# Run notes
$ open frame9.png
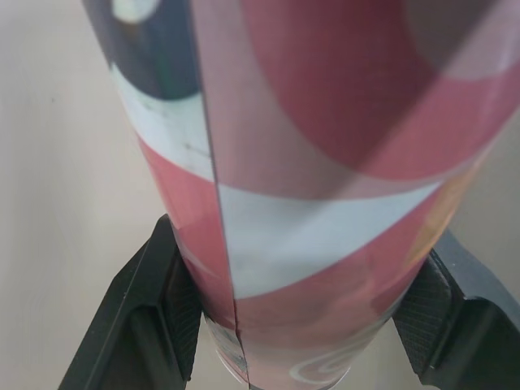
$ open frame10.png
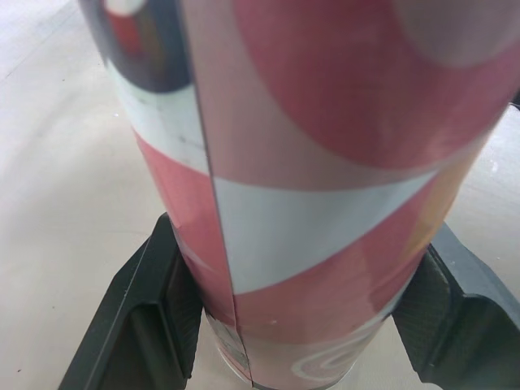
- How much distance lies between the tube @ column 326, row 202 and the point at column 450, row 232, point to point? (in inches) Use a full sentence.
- As the crow flies, the tube @ column 326, row 202 to the point at column 450, row 232 is 1.4 inches.
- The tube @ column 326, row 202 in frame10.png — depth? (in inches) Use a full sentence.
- The picture puts the tube @ column 326, row 202 in frame10.png at a depth of 2.0 inches.
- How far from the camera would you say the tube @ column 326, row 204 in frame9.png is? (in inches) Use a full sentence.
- The tube @ column 326, row 204 in frame9.png sits 2.0 inches from the camera.
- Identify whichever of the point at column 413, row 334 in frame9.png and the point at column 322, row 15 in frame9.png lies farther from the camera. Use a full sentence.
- Given the point at column 413, row 334 in frame9.png and the point at column 322, row 15 in frame9.png, the farther one from the lens is the point at column 413, row 334 in frame9.png.
